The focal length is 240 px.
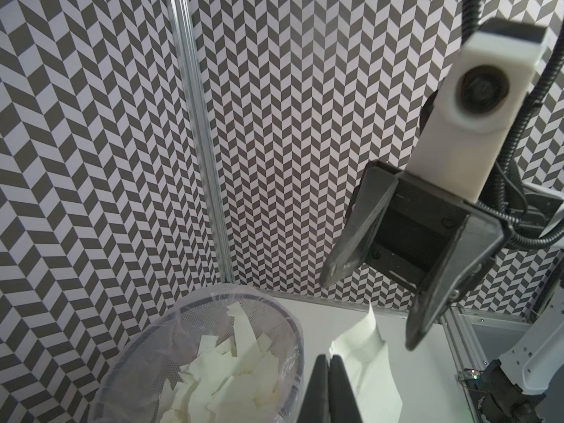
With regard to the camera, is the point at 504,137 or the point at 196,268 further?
the point at 196,268

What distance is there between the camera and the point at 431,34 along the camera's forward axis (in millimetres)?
455

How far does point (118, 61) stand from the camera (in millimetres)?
455

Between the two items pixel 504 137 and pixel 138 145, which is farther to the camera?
pixel 138 145

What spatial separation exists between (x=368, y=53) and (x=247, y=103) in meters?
0.294

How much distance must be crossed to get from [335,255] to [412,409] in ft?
1.853

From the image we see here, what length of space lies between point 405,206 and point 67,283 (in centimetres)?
49.4

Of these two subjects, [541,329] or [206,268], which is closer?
[541,329]

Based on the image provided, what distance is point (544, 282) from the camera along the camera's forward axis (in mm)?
546

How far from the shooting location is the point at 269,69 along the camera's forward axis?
1.858 ft

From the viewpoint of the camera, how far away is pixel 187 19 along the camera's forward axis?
0.557m

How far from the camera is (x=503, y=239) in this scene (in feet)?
0.374

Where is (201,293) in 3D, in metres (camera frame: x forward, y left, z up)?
(0.408, 0.129, -0.128)

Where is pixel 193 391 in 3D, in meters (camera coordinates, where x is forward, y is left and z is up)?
(0.363, 0.130, -0.253)

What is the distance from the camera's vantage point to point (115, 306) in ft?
1.584

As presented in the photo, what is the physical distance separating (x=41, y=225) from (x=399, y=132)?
657 mm

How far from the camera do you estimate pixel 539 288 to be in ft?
1.824
